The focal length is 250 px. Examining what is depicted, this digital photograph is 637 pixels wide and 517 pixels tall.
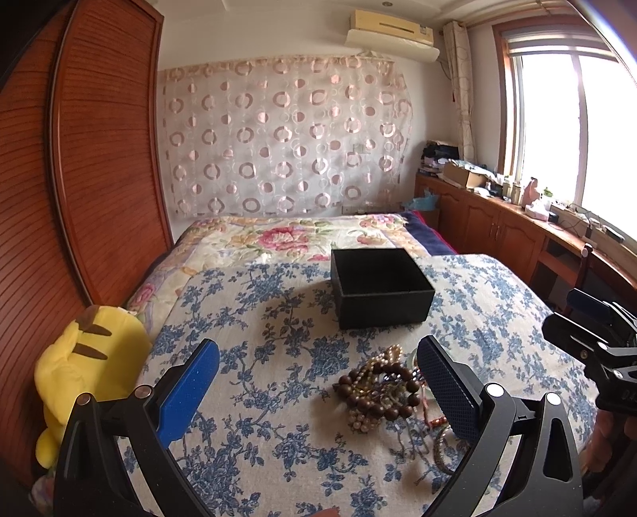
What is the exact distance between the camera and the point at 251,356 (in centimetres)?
27.9

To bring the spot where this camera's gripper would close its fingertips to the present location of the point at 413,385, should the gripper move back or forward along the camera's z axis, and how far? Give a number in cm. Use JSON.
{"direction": "forward", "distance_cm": 7.3}

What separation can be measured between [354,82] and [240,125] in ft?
3.479

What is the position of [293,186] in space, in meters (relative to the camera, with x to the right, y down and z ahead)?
(-0.221, -0.757, 2.102)

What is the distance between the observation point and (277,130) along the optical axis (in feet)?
5.989

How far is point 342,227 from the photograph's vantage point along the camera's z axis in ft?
4.617

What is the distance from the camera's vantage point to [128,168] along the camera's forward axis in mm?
761

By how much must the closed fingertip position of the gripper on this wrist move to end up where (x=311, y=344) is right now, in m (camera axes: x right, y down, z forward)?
(-0.008, 0.058, 0.167)

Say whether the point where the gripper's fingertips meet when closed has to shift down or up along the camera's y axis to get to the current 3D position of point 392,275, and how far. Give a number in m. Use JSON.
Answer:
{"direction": "up", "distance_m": 0.026}

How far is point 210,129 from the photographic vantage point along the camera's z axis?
1712 millimetres

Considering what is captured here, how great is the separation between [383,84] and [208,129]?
1.612 m

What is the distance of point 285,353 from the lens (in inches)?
11.21

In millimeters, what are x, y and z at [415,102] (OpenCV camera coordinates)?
(925, -1610, 1800)

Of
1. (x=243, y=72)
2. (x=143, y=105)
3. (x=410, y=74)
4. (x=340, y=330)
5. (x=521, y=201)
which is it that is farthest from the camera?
(x=410, y=74)

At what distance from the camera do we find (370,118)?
184.9 centimetres

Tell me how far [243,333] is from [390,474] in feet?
0.815

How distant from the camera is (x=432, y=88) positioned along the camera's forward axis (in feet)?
5.644

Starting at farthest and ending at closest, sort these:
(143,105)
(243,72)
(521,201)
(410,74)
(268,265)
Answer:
(410,74) > (243,72) > (521,201) > (143,105) > (268,265)

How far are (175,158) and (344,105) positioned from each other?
1.566 meters

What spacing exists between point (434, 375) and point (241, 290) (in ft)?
1.171

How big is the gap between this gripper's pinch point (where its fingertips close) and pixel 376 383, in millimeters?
143

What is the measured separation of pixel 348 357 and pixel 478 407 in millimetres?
230

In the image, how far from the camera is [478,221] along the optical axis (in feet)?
4.724

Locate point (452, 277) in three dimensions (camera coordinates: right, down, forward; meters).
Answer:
(0.260, 0.013, 0.424)

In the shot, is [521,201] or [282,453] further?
[521,201]

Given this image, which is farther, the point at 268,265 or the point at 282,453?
the point at 268,265

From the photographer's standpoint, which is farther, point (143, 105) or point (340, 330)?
point (143, 105)
